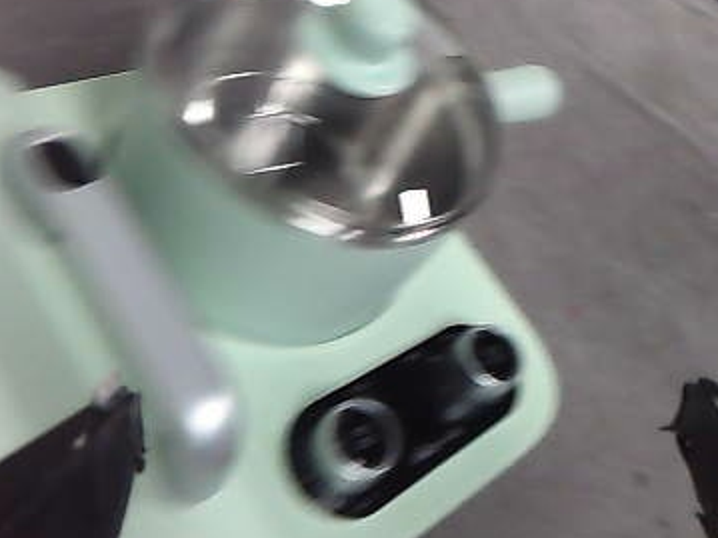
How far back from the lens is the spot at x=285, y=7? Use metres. 0.40m
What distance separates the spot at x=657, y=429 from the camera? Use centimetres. 55cm
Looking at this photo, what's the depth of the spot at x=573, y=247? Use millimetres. 604mm
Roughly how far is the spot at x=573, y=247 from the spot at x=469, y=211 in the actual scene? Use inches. 10in
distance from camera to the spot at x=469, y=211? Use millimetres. 368mm
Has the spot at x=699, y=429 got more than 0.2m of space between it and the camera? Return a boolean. false
